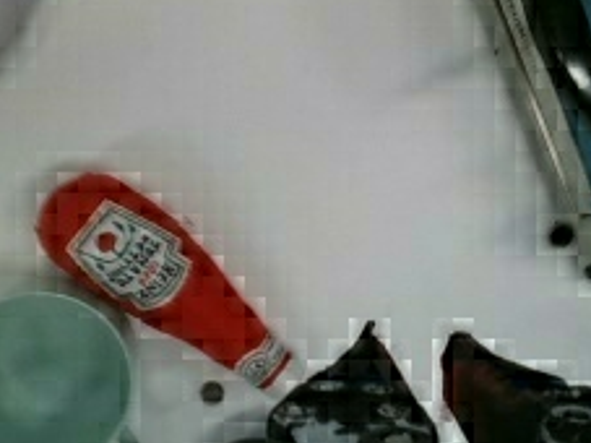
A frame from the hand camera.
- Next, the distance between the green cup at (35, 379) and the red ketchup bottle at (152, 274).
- About 9.5 cm
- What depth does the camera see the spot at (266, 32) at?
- About 46.7 cm
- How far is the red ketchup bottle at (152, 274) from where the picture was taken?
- About 44.0 cm
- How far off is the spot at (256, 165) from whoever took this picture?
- About 46.6 cm
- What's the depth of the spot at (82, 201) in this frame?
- About 44.0 cm
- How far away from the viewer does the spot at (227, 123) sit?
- About 46.6 cm
